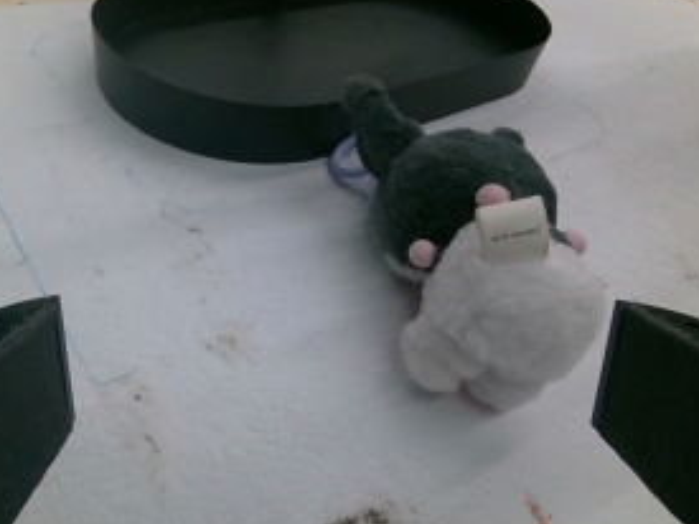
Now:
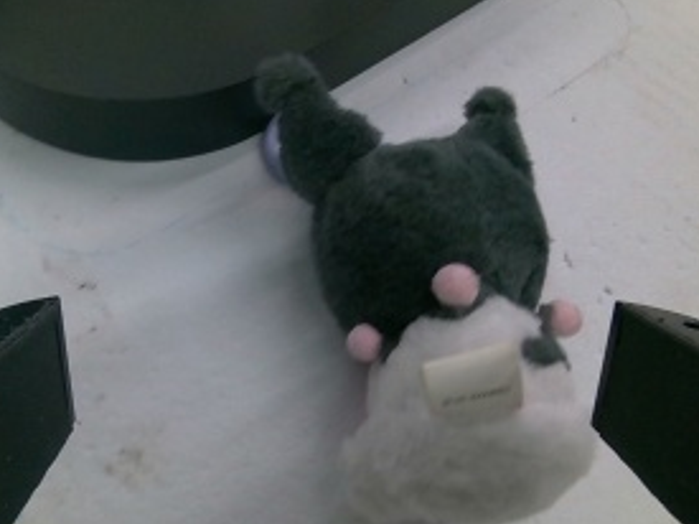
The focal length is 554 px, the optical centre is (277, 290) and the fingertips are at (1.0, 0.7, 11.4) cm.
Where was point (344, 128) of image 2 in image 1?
[403, 125]
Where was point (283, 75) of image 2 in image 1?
[362, 84]
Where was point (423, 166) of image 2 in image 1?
[465, 134]
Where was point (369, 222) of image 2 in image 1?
[427, 167]
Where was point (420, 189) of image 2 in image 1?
[463, 146]
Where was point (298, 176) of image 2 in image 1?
[370, 148]
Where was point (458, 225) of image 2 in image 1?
[492, 166]
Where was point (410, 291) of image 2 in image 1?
[459, 206]
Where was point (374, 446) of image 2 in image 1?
[435, 306]
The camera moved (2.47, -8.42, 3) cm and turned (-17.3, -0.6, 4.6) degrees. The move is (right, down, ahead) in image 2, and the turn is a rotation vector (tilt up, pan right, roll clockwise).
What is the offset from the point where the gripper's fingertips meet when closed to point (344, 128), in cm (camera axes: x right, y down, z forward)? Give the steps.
In image 1: (403, 125)
Lens distortion: small
Corrected for the turn = (403, 125) rotated by (17.3, 0.6, -4.6) degrees = (406, -95)
Disparity in y = -95 - 128 = -223 px
Pixels from centre = -95 - 290 = -385 px
Depth = (focal length * move down - pixels from centre * move ahead) / disparity = (554 * (-8.42) - (-385) * 3) / (-223) = (-4664.68 - (-1155)) / (-223) = -3509.68 / (-223) = 15.7 cm
Right of the camera = (x - centre x) * depth / focal length = (344 - 277) * 15.7 / 554 = 1.9 cm
Down from the camera = (y - centre y) * depth / focal length = (128 - 290) * 15.7 / 554 = -4.6 cm
From the fingertips = (right, down, depth) - fingertips = (1.9, -4.6, 15.7) - (1.0, 0.7, 11.4) = (0.9, -5.3, 4.3) cm
Between the fingers? no
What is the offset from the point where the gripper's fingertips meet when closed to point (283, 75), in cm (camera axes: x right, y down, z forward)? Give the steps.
In image 1: (362, 84)
Lens distortion: small
Corrected for the turn = (362, 84) rotated by (17.3, 0.6, -4.6) degrees = (357, -147)
Disparity in y = -147 - 75 = -222 px
Pixels from centre = -147 - 290 = -437 px
Depth = (focal length * move down - pixels from centre * move ahead) / disparity = (554 * (-8.42) - (-437) * 3) / (-222) = (-4664.68 - (-1311)) / (-222) = -3353.68 / (-222) = 15.1 cm
Right of the camera = (x - centre x) * depth / focal length = (283 - 277) * 15.1 / 554 = 0.2 cm
Down from the camera = (y - centre y) * depth / focal length = (75 - 290) * 15.1 / 554 = -5.9 cm
From the fingertips = (right, down, depth) - fingertips = (0.2, -5.9, 15.1) - (1.0, 0.7, 11.4) = (-0.8, -6.6, 3.7) cm
Between the fingers? no
